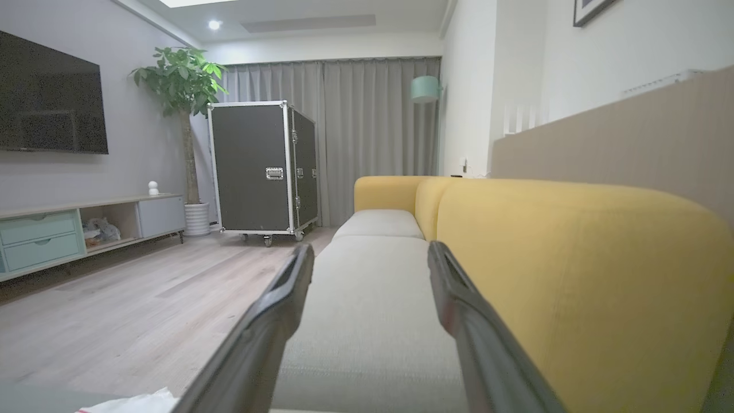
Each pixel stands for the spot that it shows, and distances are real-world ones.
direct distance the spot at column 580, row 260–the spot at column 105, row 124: 3.20m
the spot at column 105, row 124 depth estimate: 2.23m
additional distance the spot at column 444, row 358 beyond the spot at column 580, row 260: 0.13m
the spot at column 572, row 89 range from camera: 1.27m
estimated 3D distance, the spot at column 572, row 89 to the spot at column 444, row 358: 1.39m
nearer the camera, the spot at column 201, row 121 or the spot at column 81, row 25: the spot at column 81, row 25
